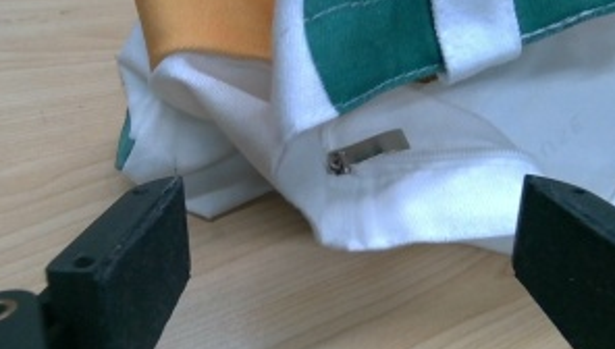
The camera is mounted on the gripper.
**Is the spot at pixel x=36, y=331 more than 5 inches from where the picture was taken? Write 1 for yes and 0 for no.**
0

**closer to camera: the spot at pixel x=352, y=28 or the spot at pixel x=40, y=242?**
the spot at pixel x=352, y=28

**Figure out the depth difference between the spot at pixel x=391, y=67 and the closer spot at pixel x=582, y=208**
1.5 inches

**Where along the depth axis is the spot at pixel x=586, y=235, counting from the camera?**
3.0 inches

